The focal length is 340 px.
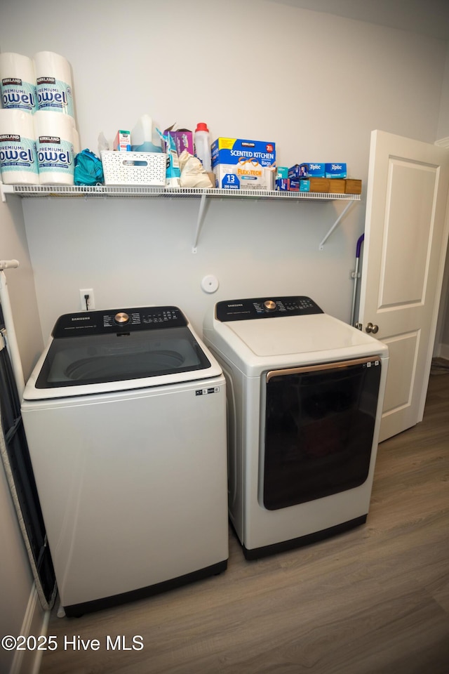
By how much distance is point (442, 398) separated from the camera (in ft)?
9.59

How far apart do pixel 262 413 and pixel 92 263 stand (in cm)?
112

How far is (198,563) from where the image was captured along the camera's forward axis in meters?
1.37

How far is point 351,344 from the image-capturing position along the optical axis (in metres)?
1.43

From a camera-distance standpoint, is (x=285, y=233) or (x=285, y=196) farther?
(x=285, y=233)

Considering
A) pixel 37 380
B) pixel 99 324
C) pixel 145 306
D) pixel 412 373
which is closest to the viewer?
pixel 37 380

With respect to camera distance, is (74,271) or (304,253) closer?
(74,271)

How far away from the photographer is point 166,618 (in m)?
1.29

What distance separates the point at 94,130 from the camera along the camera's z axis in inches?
61.8

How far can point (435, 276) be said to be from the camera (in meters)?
2.25

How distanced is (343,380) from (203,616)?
1044 mm

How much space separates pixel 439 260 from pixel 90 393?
7.45ft

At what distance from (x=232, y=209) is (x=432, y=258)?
1337 mm

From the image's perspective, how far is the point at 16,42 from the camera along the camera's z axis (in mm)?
1413

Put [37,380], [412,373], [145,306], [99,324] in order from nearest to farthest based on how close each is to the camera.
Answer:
[37,380] → [99,324] → [145,306] → [412,373]

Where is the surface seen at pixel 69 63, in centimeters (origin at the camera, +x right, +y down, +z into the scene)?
(-64, -113, 142)

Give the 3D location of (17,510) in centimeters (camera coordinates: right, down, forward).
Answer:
(-70, 58, 115)

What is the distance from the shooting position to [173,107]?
1.66m

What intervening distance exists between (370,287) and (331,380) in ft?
2.75

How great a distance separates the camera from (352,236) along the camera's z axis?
2.22m

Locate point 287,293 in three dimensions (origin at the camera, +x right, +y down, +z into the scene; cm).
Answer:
(39, -27, 213)

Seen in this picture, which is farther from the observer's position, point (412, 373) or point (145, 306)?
point (412, 373)

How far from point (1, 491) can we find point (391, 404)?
217 centimetres
